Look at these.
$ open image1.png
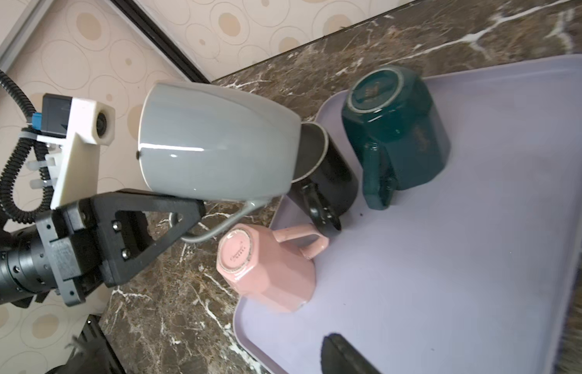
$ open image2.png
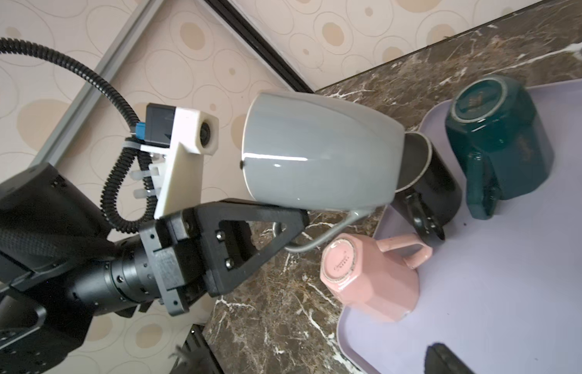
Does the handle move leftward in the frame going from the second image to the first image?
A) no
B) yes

B) yes

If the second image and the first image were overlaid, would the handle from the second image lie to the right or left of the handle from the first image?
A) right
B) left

A) right

